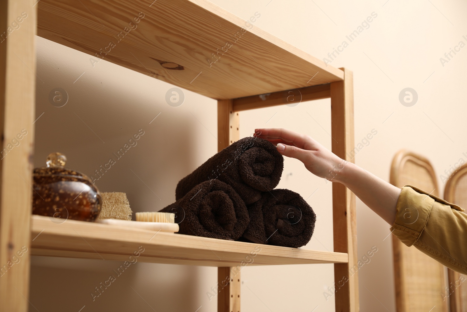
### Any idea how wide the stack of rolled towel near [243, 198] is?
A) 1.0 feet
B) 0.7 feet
B) 0.7 feet

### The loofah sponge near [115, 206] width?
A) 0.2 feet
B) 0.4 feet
A) 0.2 feet

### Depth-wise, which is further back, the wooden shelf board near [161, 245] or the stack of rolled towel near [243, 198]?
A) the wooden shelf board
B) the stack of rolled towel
B) the stack of rolled towel

